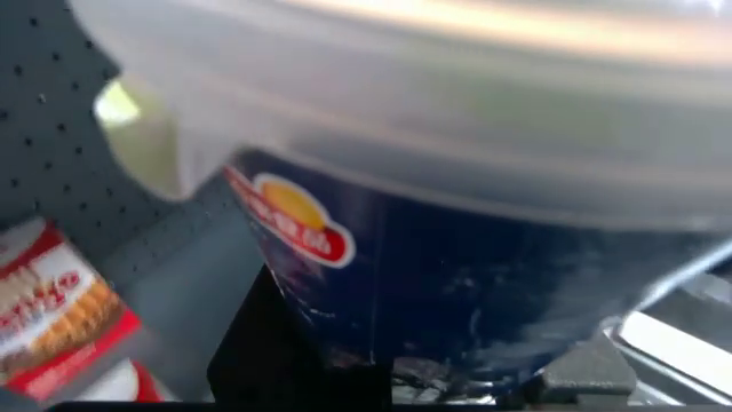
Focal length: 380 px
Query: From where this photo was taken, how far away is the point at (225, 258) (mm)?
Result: 419 mm, roughly.
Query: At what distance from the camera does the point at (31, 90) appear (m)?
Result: Around 0.263 m.
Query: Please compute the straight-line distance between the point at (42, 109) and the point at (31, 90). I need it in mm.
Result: My estimate is 15 mm.
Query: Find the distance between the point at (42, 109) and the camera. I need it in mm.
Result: It's 274 mm away.
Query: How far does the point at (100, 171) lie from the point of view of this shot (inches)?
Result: It's roughly 13.0 in from the lens.
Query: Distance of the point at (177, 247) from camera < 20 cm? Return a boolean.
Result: False
